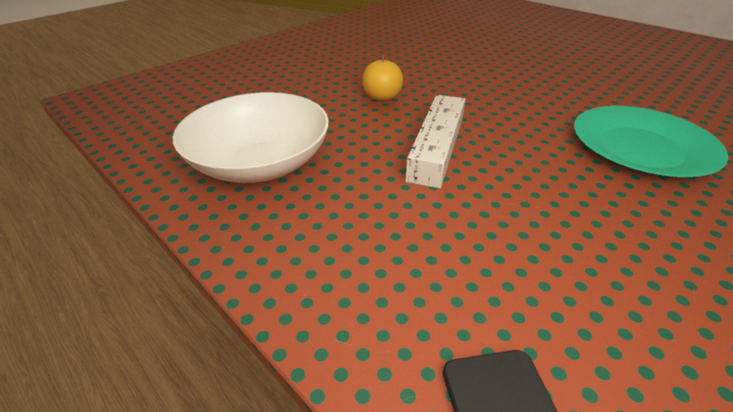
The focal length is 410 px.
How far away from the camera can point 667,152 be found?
554 mm

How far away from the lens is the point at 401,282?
0.40 m

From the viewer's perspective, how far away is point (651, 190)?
0.50 m

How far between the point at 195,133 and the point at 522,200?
1.399 ft

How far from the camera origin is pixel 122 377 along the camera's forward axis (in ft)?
3.57

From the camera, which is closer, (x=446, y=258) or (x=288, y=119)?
(x=446, y=258)

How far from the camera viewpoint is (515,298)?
37.9 centimetres

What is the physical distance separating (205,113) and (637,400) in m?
0.57

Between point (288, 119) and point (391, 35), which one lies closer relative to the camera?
point (288, 119)

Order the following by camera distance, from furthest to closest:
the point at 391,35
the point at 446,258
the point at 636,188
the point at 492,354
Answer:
the point at 391,35 → the point at 636,188 → the point at 446,258 → the point at 492,354

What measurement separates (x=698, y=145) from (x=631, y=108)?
105 millimetres

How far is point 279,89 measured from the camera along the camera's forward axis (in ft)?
2.38

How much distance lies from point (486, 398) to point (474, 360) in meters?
0.03

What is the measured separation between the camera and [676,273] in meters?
0.40

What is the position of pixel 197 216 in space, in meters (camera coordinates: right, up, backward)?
(-0.194, -0.012, -0.471)

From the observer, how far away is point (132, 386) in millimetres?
1070

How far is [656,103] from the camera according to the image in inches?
26.47

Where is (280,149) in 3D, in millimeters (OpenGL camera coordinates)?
(-120, 79, -570)

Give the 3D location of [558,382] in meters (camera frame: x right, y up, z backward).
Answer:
(0.149, -0.137, -0.318)

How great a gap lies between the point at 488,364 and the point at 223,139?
44.5 cm

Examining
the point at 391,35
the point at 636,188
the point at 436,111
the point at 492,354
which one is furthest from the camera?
the point at 391,35

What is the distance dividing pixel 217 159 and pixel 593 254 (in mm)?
462
